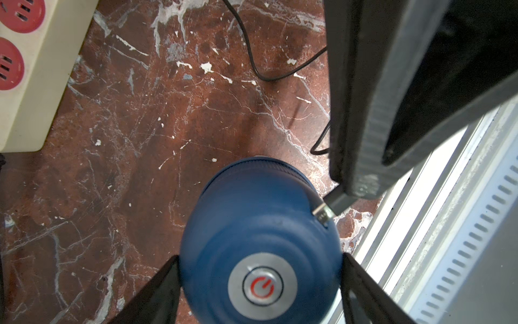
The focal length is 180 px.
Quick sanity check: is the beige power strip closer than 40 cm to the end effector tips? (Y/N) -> Y.
